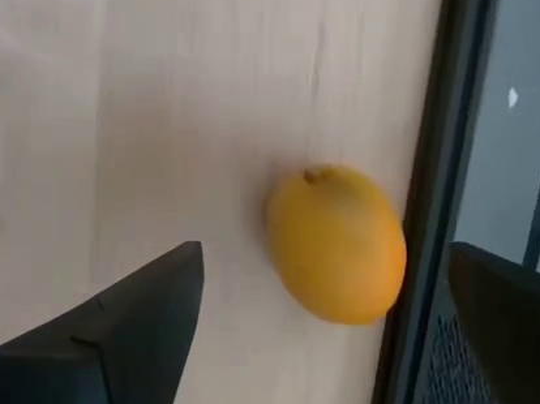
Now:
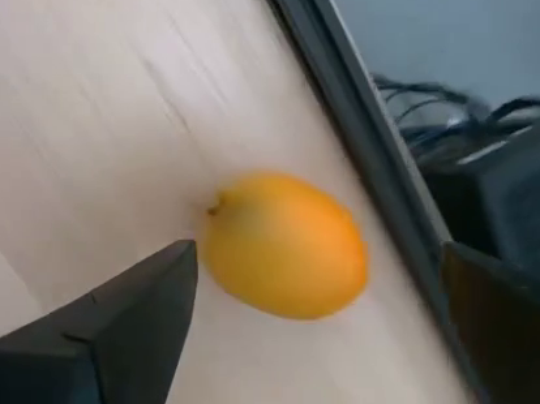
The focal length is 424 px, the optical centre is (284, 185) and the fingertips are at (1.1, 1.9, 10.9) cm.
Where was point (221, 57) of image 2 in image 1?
[375, 62]
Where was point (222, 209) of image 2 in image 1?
[321, 181]
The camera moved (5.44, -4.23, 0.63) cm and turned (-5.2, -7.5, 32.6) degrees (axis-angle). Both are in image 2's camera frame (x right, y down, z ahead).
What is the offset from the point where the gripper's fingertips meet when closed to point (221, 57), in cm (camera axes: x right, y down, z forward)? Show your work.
Same point in image 1: (375, 62)
Lens distortion: small
Corrected for the turn = (375, 62) rotated by (5.2, 7.5, -32.6) degrees = (338, -31)
Shift in x = 338 − 221 = 117 px
Pixels from centre = 338 − 284 = 54 px
Depth = (focal length × move right − pixels from centre × move ahead) ÷ shift = (424 × 5.44 − 54 × 0.63) ÷ 117 = (2306.56 − 34.02) ÷ 117 = 2272.54 ÷ 117 = 19.4 cm
Right of the camera = (x − centre x) × depth ÷ focal length = (221 − 284) × 19.4 ÷ 424 = -2.9 cm
Down from the camera = (y − centre y) × depth ÷ focal length = (57 − 185) × 19.4 ÷ 424 = -5.9 cm
Offset = (right, down, depth) − fingertips = (-2.9, -5.9, 19.4) − (1.1, 1.9, 10.9) = (-4.0, -7.8, 8.5) cm
Between the fingers? no
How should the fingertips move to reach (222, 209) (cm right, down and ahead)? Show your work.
Same point in image 1: (321, 181)
Lens distortion: small
Corrected for the turn = (321, 181) rotated by (5.2, 7.5, -32.6) degrees = (356, 108)
Shift in x = 356 − 222 = 134 px
Pixels from centre = 356 − 284 = 72 px
Depth = (focal length × move right − pixels from centre × move ahead) ÷ shift = (424 × 5.44 − 72 × 0.63) ÷ 134 = (2306.56 − 45.36) ÷ 134 = 2261.2 ÷ 134 = 16.9 cm
Right of the camera = (x − centre x) × depth ÷ focal length = (222 − 284) × 16.9 ÷ 424 = -2.5 cm
Down from the camera = (y − centre y) × depth ÷ focal length = (209 − 185) × 16.9 ÷ 424 = 1.0 cm
Offset = (right, down, depth) − fingertips = (-2.5, 1.0, 16.9) − (1.1, 1.9, 10.9) = (-3.6, -0.9, 6.0) cm
Between the fingers? no
